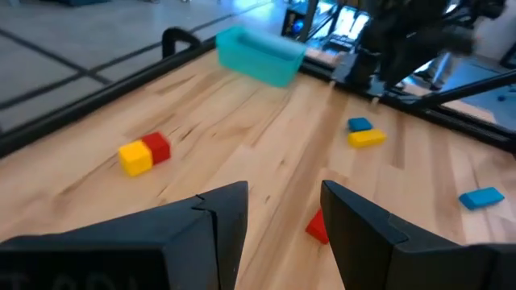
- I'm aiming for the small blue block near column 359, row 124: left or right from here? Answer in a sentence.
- To center on the small blue block near column 359, row 124, the arm must translate right.
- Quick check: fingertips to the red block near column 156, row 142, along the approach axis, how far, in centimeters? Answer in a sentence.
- The remaining forward travel before the fingers are even with the red block near column 156, row 142 is 23.7cm.
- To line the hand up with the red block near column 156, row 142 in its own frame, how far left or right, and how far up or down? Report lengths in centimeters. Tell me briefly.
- Shift 15.1cm to the left and 5.8cm down.
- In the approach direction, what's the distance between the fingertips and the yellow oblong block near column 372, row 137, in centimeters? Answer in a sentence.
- The forward offset of the yellow oblong block near column 372, row 137 from the gripper's fingertips along the gripper's pointing direction is 36.5cm.
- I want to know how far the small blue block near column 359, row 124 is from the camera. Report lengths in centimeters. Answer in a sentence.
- The scene depth at the small blue block near column 359, row 124 is 49.6cm.
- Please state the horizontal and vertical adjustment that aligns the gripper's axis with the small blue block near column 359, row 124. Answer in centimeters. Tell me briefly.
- Shift 17.6cm to the right and 7.2cm down.
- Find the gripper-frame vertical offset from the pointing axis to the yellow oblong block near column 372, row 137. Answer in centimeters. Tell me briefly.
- Go 9.1cm down.
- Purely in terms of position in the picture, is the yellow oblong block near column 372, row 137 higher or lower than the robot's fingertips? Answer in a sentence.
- The yellow oblong block near column 372, row 137 is higher in the picture.
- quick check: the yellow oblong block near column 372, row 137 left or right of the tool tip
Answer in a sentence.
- With the gripper as reference, the yellow oblong block near column 372, row 137 sits to the right.
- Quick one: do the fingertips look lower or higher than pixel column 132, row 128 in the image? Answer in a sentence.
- In the image, the fingertips appear lower than pixel column 132, row 128.
